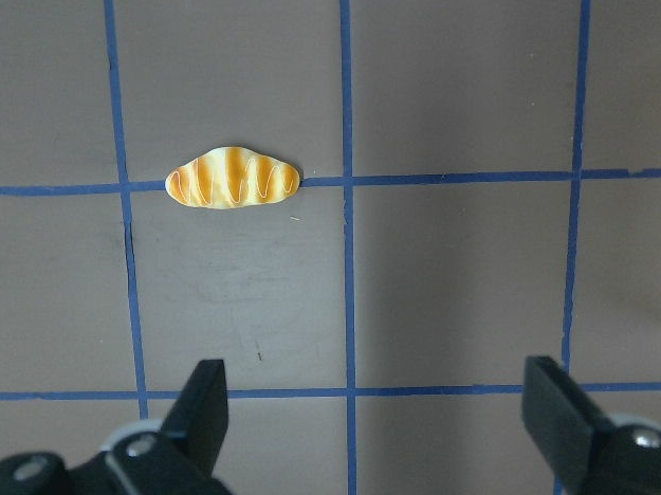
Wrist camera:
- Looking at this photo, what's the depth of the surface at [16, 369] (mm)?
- About 555 mm.
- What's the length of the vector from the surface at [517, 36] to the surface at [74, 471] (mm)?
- About 518 mm.
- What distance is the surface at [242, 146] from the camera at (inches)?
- About 20.0 in.
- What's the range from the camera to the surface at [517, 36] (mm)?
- About 484 mm.
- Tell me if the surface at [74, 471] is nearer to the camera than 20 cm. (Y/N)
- Y.
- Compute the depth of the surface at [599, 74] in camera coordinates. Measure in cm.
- About 48.9 cm.
